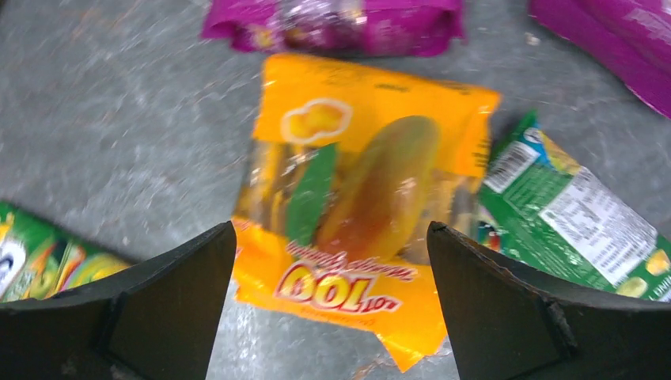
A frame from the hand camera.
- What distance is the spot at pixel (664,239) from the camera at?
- 21.0 cm
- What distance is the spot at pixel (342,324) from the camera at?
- 19.3 cm
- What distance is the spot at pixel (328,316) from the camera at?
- 18.8 cm
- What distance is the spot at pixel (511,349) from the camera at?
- 8.0 cm
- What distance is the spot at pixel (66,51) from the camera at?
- 26.6 cm
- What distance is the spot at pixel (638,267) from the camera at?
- 20.3 cm
